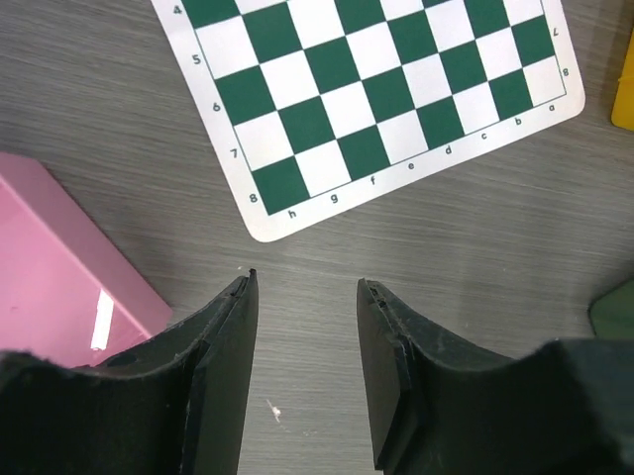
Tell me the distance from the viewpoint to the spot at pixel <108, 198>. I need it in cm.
Depth: 28.3 centimetres.
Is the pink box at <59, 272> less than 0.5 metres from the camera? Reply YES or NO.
YES.
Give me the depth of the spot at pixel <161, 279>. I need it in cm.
Around 29.6 centimetres.
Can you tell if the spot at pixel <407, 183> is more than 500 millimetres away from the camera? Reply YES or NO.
NO.
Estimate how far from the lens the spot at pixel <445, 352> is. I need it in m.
The camera is 0.076 metres from the spot at pixel <445, 352>.
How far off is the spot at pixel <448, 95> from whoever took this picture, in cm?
The spot at pixel <448, 95> sits about 33.1 centimetres away.
